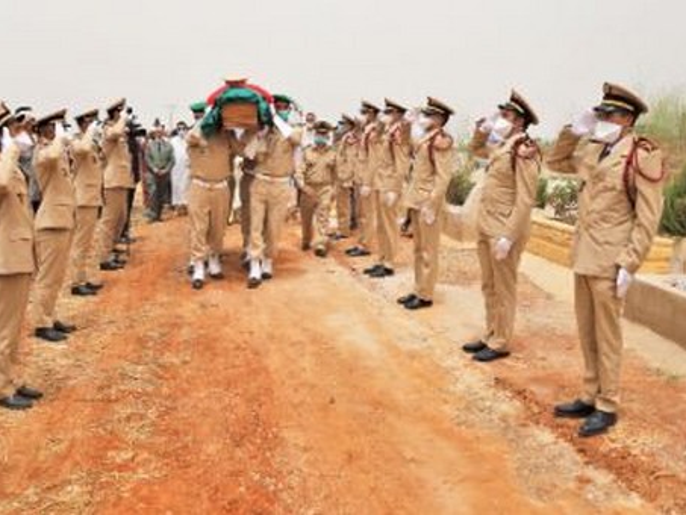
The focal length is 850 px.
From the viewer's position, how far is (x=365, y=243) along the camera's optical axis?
39.9 feet

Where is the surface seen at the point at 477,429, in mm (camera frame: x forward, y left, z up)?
(5465, -858, -1096)

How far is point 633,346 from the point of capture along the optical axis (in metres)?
7.10

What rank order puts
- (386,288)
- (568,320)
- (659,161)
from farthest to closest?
(386,288), (568,320), (659,161)

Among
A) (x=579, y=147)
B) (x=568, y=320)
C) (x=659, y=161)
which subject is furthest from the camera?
(x=568, y=320)

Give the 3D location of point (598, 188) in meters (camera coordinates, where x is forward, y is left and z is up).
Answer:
(5.48, -1.62, 0.44)

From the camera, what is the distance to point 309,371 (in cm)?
652

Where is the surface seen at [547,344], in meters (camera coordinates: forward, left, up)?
(7.35, -1.74, -0.74)

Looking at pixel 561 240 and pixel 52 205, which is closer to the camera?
pixel 52 205

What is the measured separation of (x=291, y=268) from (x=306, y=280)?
785 millimetres

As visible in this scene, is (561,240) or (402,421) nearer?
(402,421)

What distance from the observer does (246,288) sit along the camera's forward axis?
9.51 m

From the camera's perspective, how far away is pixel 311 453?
495cm

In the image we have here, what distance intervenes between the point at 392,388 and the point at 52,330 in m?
3.16

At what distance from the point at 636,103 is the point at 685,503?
2421 mm

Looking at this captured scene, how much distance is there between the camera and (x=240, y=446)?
5044 millimetres

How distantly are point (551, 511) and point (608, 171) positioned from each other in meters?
2.18

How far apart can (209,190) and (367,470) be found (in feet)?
17.8

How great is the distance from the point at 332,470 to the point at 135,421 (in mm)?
1451

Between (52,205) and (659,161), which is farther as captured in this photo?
(52,205)

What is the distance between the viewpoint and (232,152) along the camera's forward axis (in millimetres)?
9743

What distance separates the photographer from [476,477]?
4720 millimetres

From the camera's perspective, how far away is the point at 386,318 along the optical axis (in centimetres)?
818
